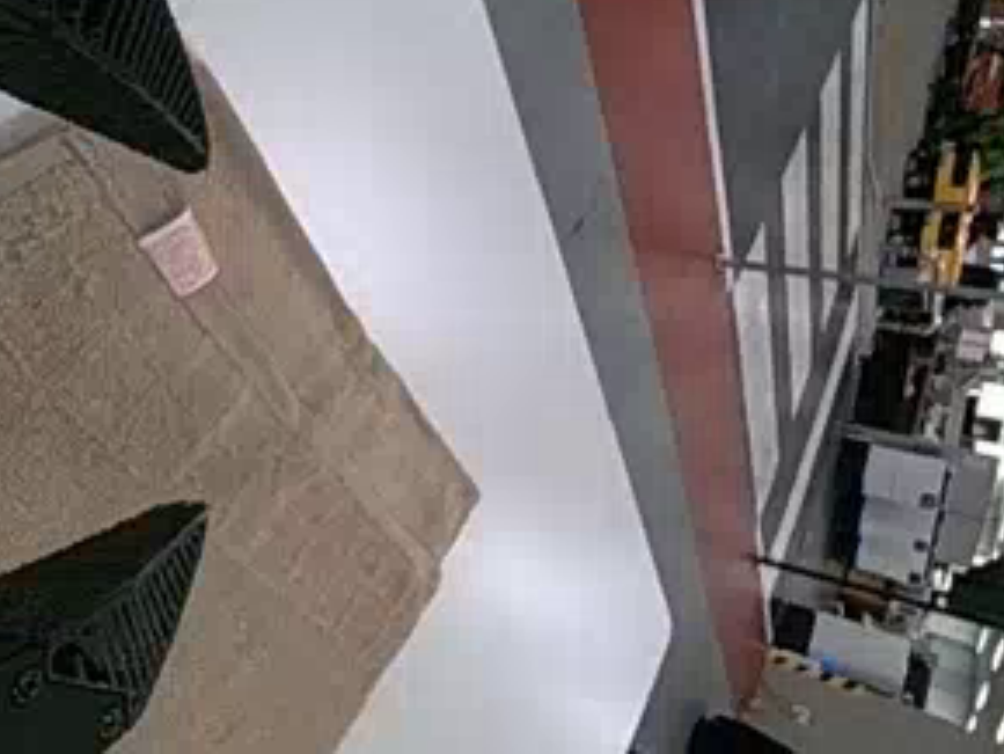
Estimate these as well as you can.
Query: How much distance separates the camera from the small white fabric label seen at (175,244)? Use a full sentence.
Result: Measured from the camera, the small white fabric label seen at (175,244) is 280 mm away.
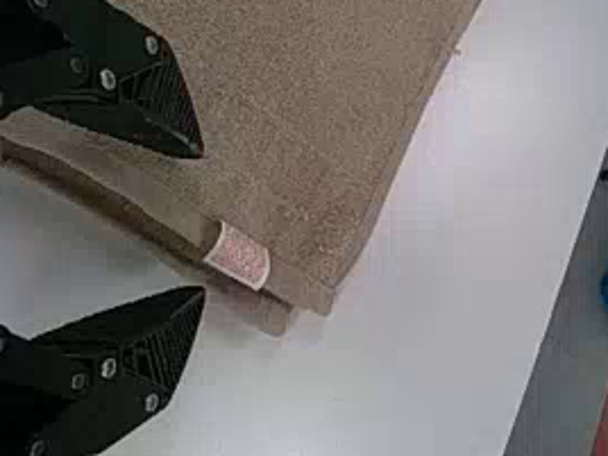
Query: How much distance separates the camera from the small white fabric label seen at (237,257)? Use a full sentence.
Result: Measured from the camera, the small white fabric label seen at (237,257) is 197 mm away.
